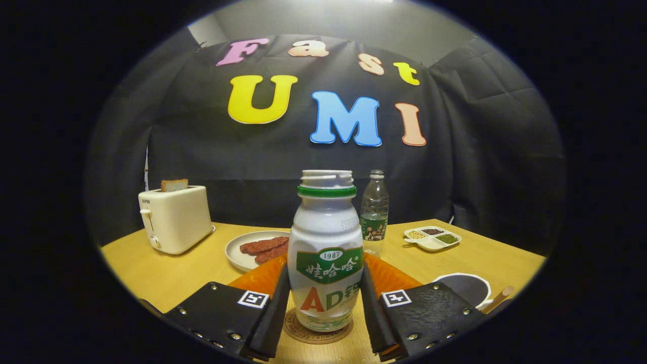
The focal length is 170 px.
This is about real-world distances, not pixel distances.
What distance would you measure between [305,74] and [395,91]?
0.53 metres

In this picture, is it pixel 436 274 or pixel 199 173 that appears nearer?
pixel 436 274

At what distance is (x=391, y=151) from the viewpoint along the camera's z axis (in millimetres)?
784

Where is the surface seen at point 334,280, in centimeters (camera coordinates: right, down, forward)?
(0.4, 7.0, 9.4)

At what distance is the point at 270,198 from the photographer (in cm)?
66.4

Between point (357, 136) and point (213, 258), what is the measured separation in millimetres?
752

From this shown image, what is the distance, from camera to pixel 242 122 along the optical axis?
601 millimetres

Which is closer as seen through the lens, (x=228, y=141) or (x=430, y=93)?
(x=228, y=141)

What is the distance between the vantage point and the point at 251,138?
0.62 meters

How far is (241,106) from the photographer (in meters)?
0.59

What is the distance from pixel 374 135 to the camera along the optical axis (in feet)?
2.47

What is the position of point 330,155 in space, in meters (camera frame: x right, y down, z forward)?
(0.009, -0.163, 0.712)

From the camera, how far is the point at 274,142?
0.65 metres

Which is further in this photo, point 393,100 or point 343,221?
point 393,100

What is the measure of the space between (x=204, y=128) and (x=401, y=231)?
3.048 feet

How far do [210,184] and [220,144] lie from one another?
0.20 m

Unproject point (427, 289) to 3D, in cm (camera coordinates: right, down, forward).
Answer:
(5.3, 6.3, 6.1)

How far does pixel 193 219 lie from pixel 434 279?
1.795 feet

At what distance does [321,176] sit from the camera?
0.10 meters

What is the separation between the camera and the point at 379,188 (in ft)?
1.13

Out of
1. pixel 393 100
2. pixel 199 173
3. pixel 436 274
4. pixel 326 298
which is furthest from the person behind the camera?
pixel 393 100

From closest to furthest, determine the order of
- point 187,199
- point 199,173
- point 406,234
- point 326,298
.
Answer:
point 326,298
point 187,199
point 406,234
point 199,173

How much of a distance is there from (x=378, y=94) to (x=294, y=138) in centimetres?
54.6
